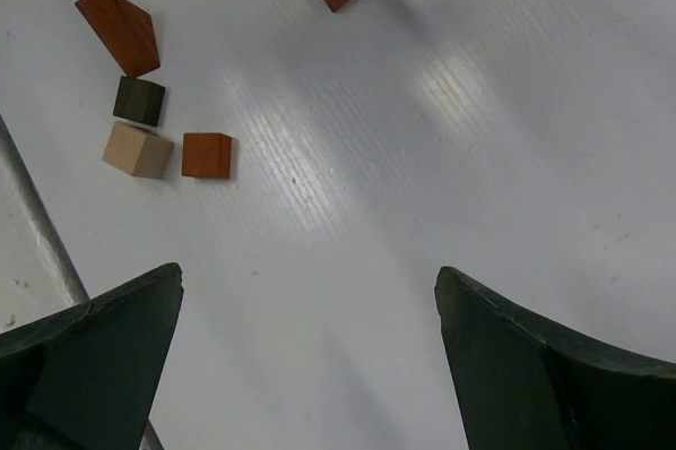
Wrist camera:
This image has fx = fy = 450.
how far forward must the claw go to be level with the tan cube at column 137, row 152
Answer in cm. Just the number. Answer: 14.3
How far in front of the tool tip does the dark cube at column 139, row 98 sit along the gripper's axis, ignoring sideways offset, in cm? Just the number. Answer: 18.6
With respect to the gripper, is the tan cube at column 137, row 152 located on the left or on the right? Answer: left
